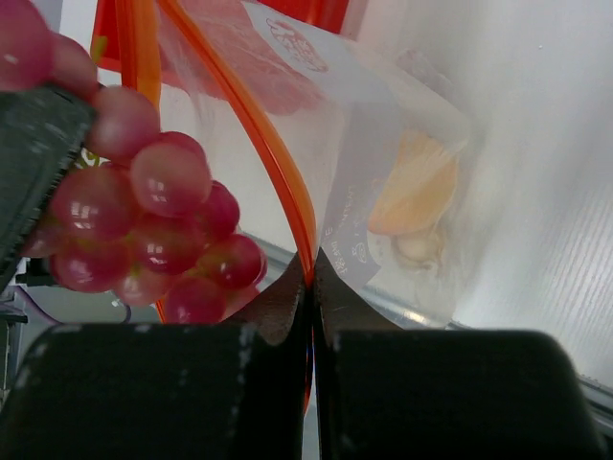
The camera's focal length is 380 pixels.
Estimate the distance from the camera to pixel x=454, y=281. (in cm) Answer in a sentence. It's roughly 34.8 cm from the lens.
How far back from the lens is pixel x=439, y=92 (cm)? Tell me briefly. Looks like 34.5 cm.
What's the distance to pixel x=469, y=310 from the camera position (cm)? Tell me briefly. Around 34.4 cm.
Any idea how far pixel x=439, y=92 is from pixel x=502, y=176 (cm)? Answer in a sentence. My estimate is 9.6 cm.
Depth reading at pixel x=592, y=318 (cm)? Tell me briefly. Depth: 30.2 cm.
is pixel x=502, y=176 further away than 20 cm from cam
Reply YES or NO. YES
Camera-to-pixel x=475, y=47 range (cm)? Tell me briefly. 32.9 cm from the camera.
